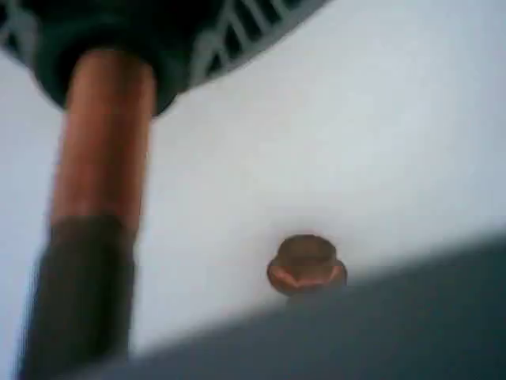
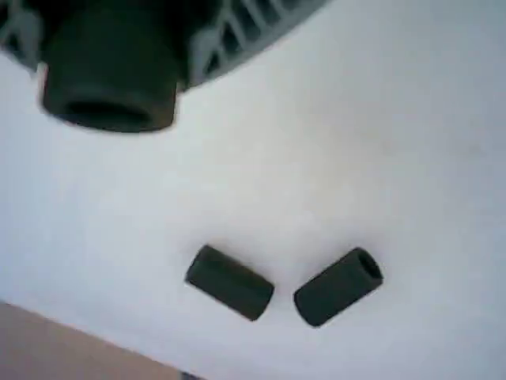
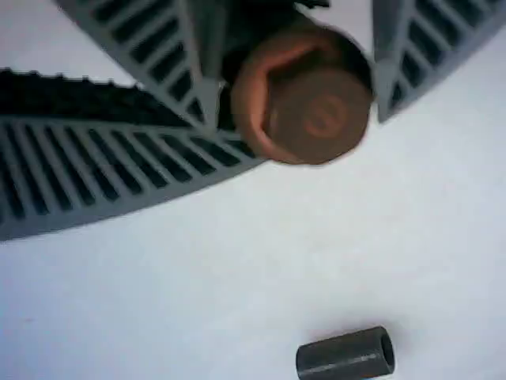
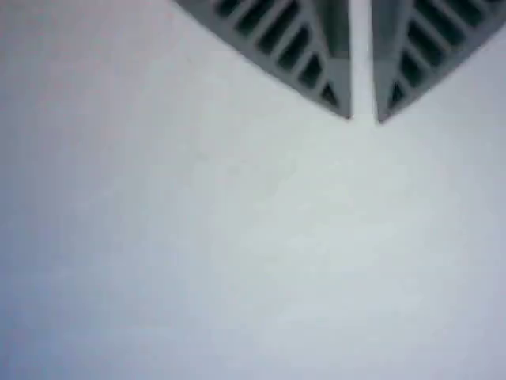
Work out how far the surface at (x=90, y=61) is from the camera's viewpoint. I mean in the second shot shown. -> 6.6 cm
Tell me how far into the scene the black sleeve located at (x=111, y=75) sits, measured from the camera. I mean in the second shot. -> 6.7 cm
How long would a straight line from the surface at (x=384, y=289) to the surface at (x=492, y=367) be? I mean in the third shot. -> 7.0 cm
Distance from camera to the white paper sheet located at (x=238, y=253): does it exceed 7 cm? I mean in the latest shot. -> Yes
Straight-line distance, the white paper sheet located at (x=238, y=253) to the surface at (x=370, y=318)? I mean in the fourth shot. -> 6.8 cm
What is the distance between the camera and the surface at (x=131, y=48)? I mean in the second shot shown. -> 6.7 cm
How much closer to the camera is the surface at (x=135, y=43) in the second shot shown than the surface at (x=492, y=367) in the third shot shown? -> 13.5 cm
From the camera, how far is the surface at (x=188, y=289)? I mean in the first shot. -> 19.2 cm
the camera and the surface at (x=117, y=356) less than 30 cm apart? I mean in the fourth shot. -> Yes
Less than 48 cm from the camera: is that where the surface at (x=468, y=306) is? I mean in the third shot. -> Yes
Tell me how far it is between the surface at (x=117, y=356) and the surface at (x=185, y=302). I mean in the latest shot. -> 3.7 cm
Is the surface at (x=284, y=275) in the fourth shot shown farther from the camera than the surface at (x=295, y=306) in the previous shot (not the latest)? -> No
